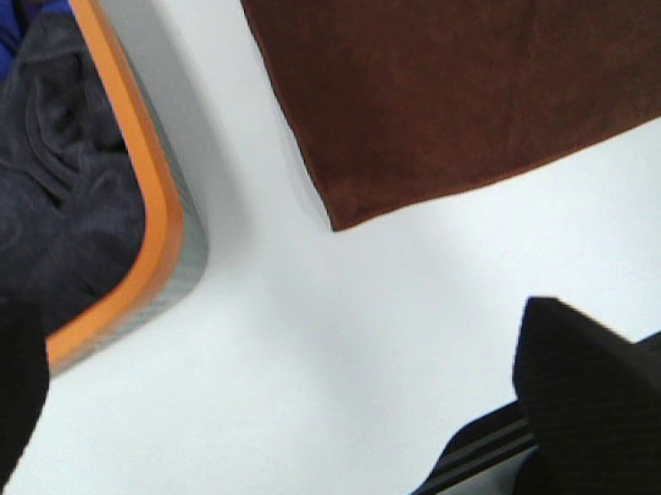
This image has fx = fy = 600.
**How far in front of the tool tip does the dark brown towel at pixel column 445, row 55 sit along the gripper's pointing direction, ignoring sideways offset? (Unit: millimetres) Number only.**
370

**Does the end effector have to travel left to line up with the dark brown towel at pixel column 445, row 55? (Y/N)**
N

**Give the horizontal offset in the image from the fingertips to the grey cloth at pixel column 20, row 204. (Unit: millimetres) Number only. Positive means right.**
-148

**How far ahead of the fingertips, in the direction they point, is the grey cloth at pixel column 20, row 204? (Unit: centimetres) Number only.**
22.3

